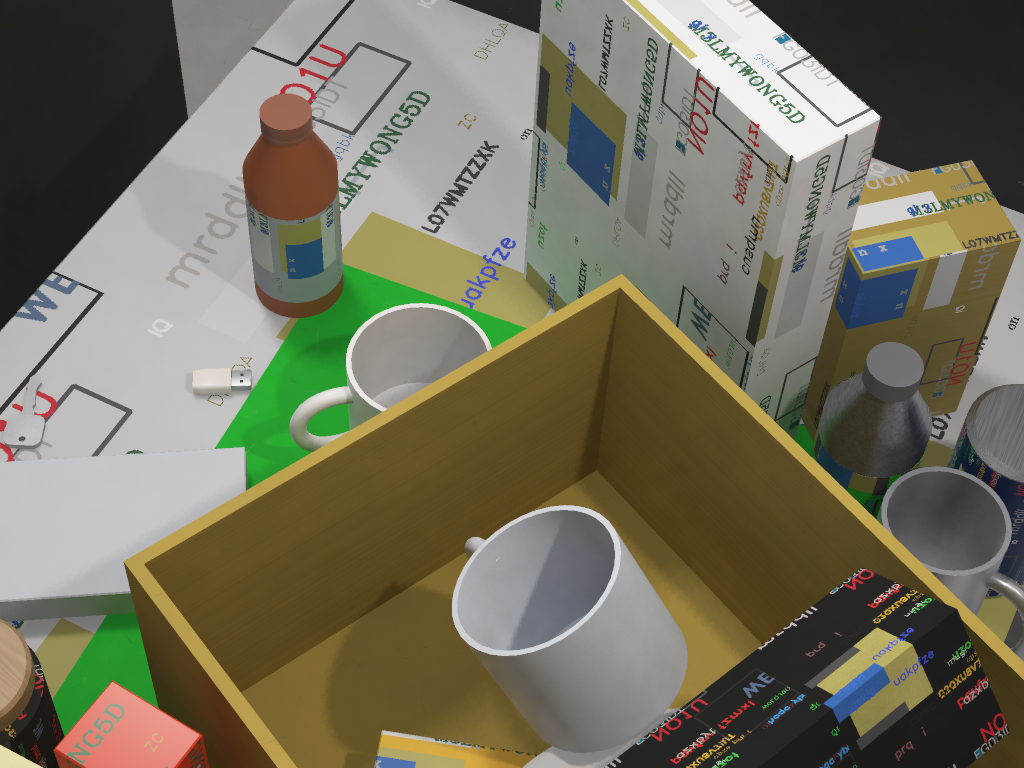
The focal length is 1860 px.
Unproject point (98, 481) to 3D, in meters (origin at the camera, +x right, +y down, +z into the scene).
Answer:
(-0.236, 0.056, 1.065)

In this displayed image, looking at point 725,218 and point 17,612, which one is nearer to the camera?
point 725,218

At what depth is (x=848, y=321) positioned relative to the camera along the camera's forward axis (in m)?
1.036

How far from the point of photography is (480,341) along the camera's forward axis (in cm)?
107.6

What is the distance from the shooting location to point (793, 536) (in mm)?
952

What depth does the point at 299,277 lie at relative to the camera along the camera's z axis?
3.748 feet

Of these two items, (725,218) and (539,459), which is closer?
(725,218)

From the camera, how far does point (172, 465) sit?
107.4 cm

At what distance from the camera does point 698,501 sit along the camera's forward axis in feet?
3.344

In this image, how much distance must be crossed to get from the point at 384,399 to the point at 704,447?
234 mm

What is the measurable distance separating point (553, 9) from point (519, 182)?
253 mm

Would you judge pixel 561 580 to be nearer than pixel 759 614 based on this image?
Yes

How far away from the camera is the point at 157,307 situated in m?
1.176

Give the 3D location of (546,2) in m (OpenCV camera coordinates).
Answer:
(0.019, -0.207, 1.013)

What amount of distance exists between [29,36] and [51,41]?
3.1 centimetres

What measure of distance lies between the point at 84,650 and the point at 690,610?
33.7 centimetres

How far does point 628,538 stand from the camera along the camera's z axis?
1.079 m
